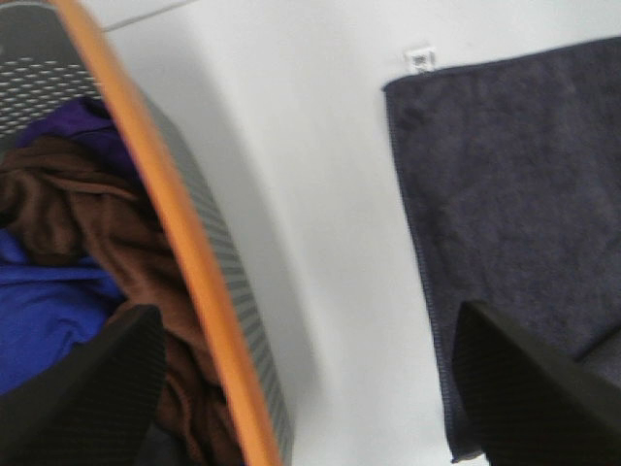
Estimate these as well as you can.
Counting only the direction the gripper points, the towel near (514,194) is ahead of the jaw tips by 29.0 cm.
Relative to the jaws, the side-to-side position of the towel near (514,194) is 18.2 cm to the right.
